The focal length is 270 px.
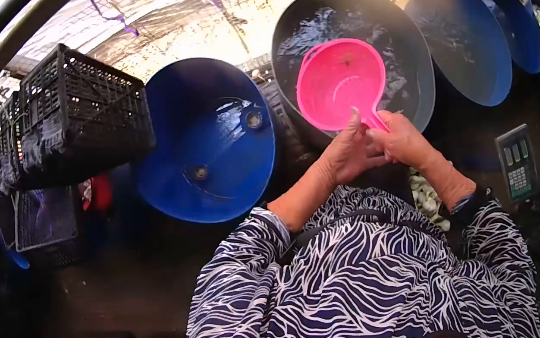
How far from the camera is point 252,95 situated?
1.269 meters

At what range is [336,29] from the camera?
90.3 cm

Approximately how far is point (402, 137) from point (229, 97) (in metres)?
1.034

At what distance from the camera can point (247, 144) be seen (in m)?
1.250

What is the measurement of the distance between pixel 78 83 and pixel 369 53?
70.9 centimetres

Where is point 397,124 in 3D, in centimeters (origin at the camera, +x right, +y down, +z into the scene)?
(19.9, -6.5, 37.1)

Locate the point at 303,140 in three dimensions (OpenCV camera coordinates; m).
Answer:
(0.159, -0.135, 1.248)

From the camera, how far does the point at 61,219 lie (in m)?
0.892

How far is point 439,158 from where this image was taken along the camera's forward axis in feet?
1.070

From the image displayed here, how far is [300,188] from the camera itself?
0.411m

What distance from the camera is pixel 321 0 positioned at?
86.0 cm

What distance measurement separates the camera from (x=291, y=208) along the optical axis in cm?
39.3

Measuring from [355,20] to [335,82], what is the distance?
1.746 ft

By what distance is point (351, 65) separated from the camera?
535mm

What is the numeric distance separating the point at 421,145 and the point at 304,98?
0.955 ft

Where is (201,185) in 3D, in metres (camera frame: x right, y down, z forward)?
(-0.331, 0.084, 1.258)

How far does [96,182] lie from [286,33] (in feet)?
3.571
